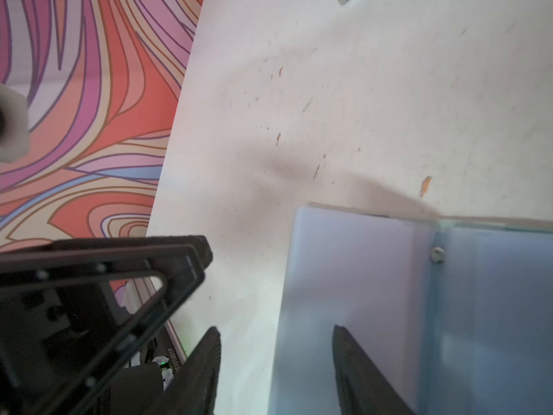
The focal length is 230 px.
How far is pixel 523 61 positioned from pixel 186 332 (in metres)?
0.329

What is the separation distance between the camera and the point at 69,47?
0.376 meters

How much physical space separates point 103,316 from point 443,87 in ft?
0.669

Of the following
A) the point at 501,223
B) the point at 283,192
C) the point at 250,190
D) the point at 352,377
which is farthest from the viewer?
the point at 250,190

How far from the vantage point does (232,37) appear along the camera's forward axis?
1.013 ft

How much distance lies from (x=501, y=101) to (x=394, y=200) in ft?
0.183

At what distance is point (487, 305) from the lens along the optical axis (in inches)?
3.38

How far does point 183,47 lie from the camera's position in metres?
0.474

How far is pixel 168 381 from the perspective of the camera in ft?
0.809

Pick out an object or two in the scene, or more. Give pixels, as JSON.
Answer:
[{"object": "sleeve page", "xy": [349, 274]}]

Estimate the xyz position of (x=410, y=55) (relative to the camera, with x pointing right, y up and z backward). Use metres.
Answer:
(0.075, 0.080, -0.130)

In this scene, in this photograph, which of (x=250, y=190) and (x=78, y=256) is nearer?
(x=78, y=256)

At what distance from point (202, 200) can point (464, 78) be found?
0.264 metres

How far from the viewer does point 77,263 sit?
0.258ft

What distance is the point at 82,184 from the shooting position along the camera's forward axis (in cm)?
42.1

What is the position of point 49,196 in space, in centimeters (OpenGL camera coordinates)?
(-39.5, 1.9, -39.7)

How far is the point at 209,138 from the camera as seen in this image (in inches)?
12.20

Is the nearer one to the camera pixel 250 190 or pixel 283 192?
pixel 283 192
